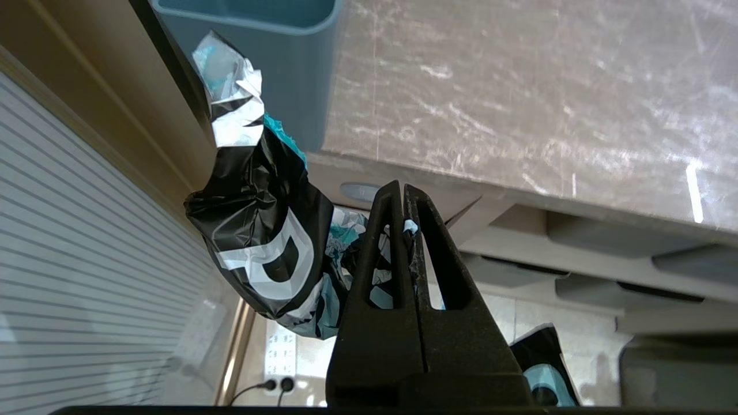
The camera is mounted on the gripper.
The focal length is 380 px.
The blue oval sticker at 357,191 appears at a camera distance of 610 mm.
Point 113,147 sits 357 mm from the camera.
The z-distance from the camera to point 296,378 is 1134 mm.
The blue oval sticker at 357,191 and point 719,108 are 513 mm apart.
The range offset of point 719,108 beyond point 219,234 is 392 mm.
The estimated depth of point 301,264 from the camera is 124 mm.
